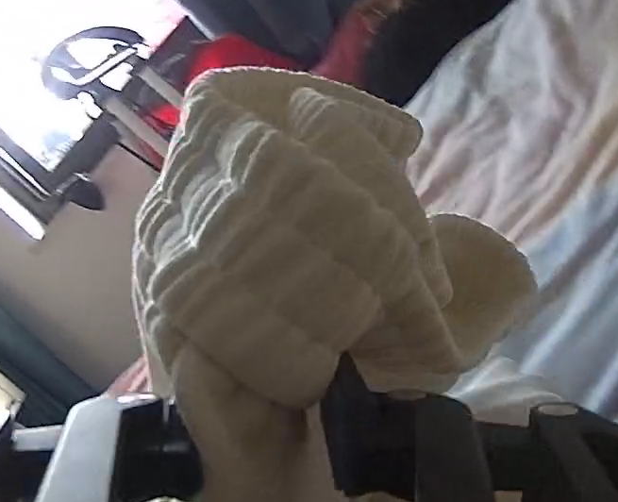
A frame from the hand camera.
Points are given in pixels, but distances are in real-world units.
* **the spot at pixel (x=298, y=397) → the spot at pixel (x=117, y=168) length:** 1.90 m
* **the spot at pixel (x=259, y=408) → the spot at pixel (x=29, y=129) length:** 2.07 m
* **the spot at pixel (x=55, y=359) → the spot at pixel (x=280, y=12) length:** 1.25 m
* **depth of the spot at pixel (x=117, y=168):** 1.92 m
* **depth to the spot at pixel (x=298, y=397):** 0.11 m
* **extra depth of the spot at pixel (x=280, y=12) over the spot at pixel (x=259, y=408):** 1.53 m
* **the spot at pixel (x=55, y=359) depth estimate:** 2.08 m
